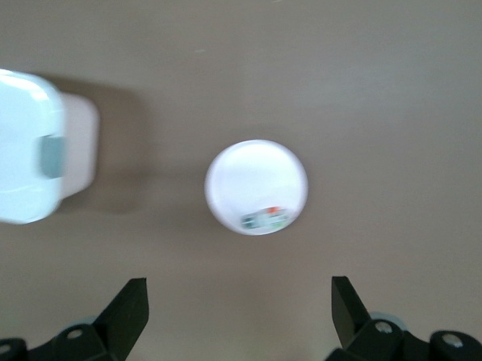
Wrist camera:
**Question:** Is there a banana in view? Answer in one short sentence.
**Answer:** No, there is no banana in view.

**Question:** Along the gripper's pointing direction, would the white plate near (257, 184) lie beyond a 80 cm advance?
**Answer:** nope

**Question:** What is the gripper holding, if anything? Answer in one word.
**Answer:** Nothing

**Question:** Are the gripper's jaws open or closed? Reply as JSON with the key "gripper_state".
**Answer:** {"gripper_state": "open"}

